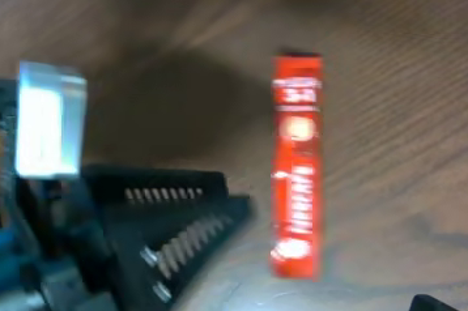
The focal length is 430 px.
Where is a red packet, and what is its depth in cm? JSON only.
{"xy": [298, 85], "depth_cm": 30.8}
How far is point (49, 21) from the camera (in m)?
0.38
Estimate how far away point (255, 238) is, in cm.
32.0
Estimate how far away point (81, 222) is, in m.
0.18
